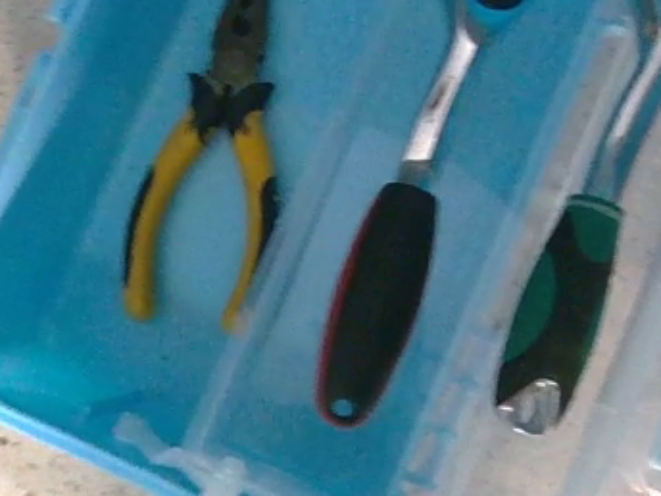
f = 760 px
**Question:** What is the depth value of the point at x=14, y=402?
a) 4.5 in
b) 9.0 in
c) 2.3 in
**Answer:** b

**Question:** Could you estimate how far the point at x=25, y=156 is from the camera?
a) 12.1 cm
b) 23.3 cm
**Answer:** b

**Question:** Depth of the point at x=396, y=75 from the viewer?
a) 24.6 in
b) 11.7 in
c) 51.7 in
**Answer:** b

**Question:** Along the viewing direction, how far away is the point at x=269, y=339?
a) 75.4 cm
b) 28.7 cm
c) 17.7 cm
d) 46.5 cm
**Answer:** b

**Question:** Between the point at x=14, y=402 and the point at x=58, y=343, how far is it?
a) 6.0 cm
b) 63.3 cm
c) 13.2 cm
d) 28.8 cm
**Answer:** a

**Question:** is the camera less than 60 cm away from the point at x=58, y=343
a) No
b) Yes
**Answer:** b

